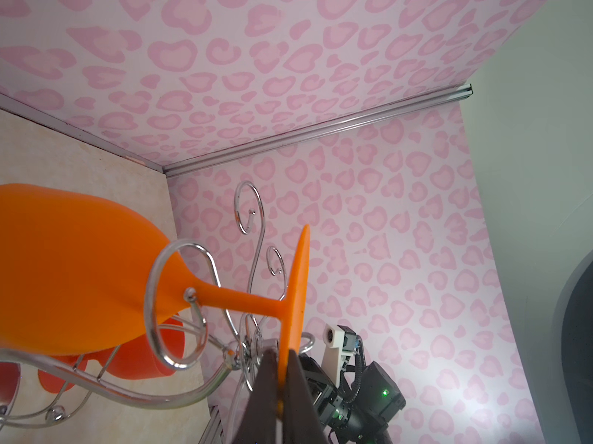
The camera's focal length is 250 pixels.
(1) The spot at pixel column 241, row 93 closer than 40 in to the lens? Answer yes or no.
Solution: yes
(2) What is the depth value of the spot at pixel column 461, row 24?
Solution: 0.527 m
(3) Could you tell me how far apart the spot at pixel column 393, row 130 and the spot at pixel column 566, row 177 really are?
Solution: 1.574 m
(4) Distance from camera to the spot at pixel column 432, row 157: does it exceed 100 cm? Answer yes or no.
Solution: no
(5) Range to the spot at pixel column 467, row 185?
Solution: 0.804 m
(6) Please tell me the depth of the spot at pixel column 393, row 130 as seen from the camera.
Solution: 0.802 m
